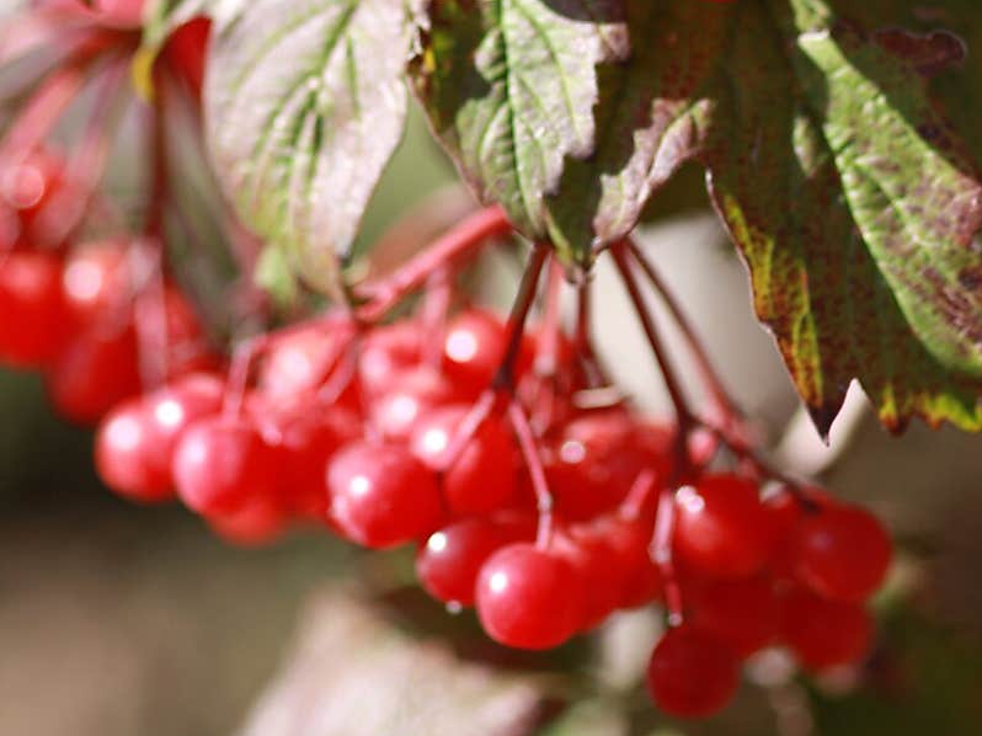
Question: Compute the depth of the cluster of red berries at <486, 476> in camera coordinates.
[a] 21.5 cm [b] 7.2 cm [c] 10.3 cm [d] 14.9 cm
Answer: a

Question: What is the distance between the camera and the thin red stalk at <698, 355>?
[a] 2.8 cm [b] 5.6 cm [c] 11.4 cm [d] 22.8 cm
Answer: d

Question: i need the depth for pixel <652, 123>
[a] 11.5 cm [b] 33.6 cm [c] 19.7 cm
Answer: c

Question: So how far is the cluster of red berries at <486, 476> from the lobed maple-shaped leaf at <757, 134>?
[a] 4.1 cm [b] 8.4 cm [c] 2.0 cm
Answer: a

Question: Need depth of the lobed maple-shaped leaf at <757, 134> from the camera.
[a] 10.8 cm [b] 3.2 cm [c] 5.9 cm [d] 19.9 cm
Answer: d

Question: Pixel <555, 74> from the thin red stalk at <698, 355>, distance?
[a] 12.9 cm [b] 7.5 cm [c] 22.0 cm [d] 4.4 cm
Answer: d

